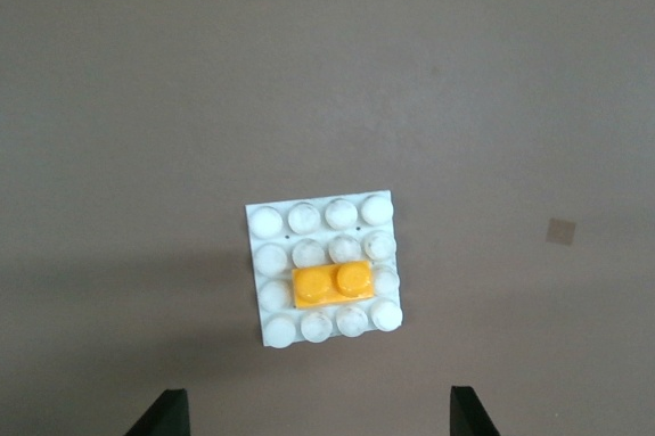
Which item is narrower across in real life, the small orange-yellow plastic two-stud brick at pixel 329,284 or the block at pixel 327,236?
Answer:
The small orange-yellow plastic two-stud brick
Tell me the move, in the camera's own directions (left/right, up/down, forward/back), that brings the small orange-yellow plastic two-stud brick at pixel 329,284 to where the block at pixel 327,236 is. Report lengths in centimetres. A rough figure will do.
Answer:
0 centimetres left, 4 centimetres up, 5 centimetres forward
